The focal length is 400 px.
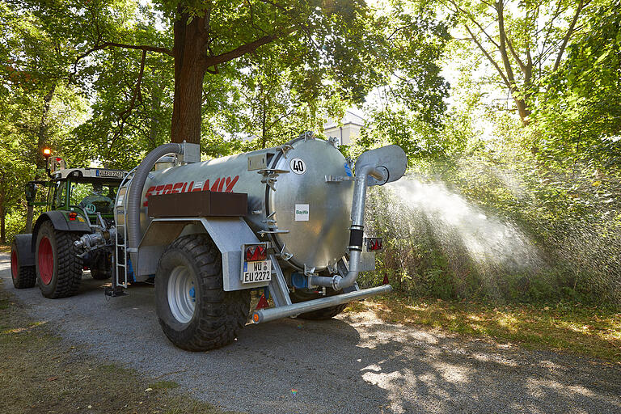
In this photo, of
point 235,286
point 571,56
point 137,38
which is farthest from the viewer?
point 137,38

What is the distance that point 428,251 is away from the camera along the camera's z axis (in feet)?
25.1

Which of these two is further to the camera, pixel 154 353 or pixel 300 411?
pixel 154 353

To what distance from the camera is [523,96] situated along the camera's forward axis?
10852 mm

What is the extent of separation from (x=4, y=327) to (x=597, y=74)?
9.85 meters

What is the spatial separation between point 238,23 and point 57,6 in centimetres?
469

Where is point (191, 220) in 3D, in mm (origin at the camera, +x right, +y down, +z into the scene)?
(-1367, 153, 4590)

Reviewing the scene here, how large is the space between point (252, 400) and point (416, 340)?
254cm

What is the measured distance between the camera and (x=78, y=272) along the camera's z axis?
7.47 metres

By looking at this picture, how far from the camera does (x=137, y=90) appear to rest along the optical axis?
1358 cm

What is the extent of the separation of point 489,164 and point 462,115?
9.94 m

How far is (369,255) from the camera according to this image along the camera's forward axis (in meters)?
5.53

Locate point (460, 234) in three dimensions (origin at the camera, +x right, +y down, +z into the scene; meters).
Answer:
(2.83, 0.53, 7.56)

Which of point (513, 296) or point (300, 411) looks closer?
point (300, 411)

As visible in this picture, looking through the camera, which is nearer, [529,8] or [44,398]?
[44,398]

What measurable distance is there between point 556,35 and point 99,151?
17.9m

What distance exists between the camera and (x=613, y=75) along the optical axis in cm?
640

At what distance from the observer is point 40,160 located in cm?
2225

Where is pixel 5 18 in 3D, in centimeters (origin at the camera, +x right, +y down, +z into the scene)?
(-1027, -635, 1348)

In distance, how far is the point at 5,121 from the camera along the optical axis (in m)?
21.2

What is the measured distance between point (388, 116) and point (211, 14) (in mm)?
6112

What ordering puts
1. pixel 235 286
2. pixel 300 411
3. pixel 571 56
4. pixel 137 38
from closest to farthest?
pixel 300 411
pixel 235 286
pixel 571 56
pixel 137 38

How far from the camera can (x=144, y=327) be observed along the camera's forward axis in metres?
5.66
